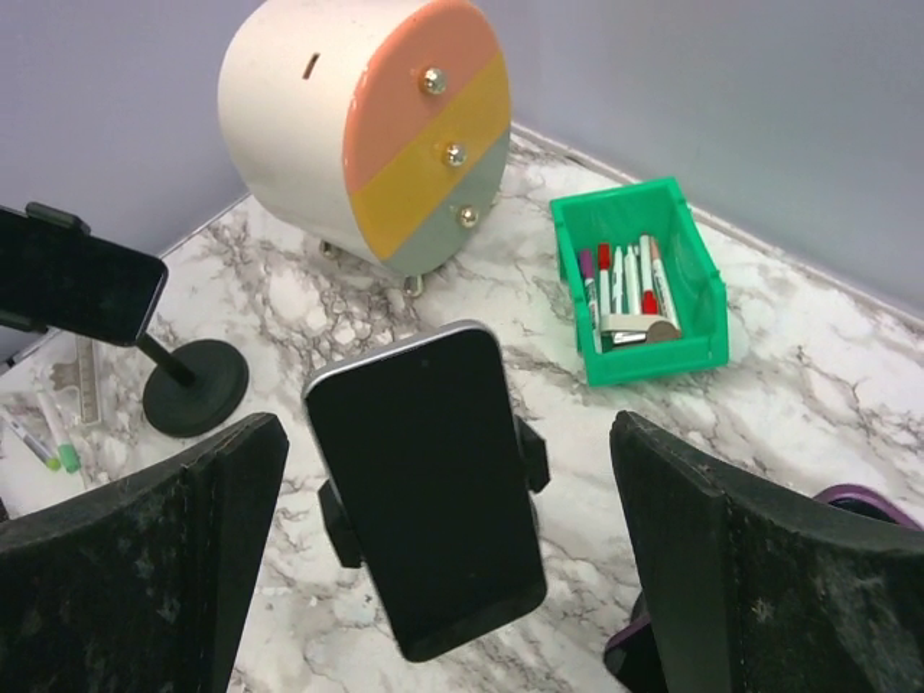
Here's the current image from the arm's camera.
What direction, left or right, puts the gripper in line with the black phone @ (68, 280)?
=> Left.
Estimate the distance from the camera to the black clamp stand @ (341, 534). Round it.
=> 20 cm.
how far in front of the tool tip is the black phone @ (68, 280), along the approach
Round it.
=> 21 cm.
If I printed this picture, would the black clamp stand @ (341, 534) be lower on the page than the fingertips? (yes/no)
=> Yes.
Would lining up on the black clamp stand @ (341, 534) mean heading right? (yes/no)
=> No.
